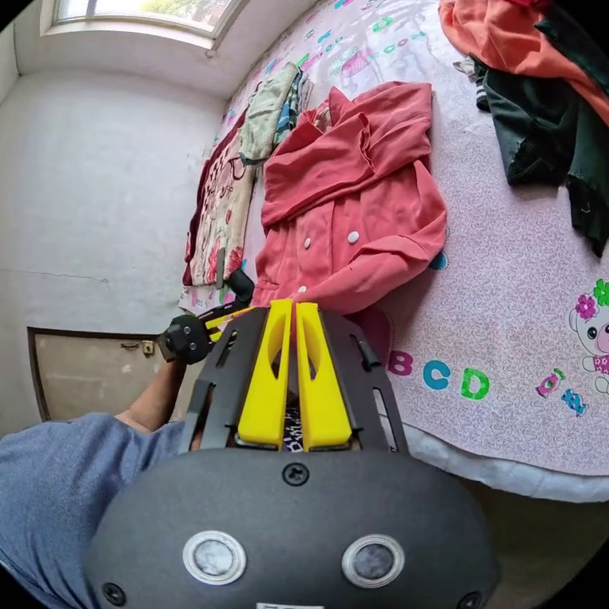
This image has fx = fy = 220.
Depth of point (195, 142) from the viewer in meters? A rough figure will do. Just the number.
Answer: 1.9
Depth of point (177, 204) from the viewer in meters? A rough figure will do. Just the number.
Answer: 1.9
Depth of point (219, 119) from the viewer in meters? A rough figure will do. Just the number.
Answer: 2.0
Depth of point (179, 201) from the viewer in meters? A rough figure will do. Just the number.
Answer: 1.9
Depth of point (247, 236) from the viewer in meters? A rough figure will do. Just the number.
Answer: 1.0
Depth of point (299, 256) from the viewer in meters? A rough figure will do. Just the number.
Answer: 0.6
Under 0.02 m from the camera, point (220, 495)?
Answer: no
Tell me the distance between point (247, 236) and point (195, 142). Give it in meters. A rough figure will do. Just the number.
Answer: 1.9
